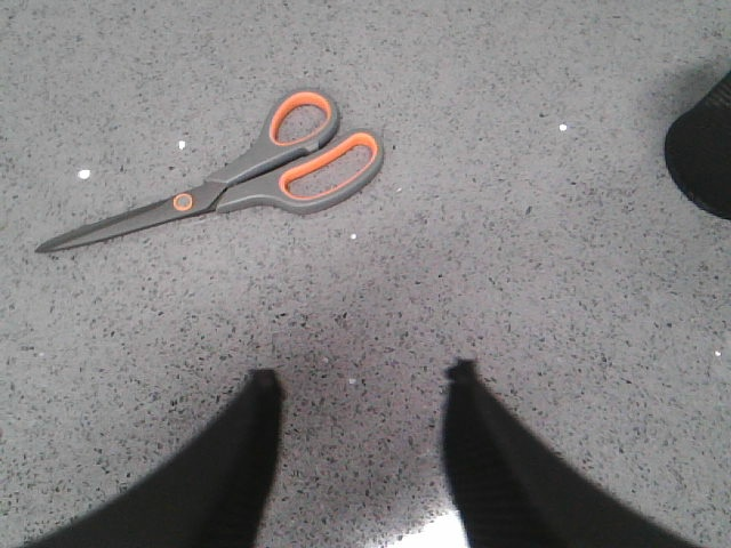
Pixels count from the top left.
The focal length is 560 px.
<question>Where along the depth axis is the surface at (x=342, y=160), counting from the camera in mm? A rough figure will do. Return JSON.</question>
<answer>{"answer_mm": 346}</answer>
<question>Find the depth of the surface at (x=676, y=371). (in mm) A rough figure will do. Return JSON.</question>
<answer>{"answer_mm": 313}</answer>
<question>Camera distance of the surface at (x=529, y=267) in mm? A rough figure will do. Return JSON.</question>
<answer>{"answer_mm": 328}</answer>
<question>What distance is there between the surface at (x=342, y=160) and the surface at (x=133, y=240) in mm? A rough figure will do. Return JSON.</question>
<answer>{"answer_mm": 129}</answer>
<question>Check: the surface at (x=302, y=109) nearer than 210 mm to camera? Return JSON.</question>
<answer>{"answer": false}</answer>
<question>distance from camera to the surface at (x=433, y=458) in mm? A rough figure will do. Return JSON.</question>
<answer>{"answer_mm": 288}</answer>
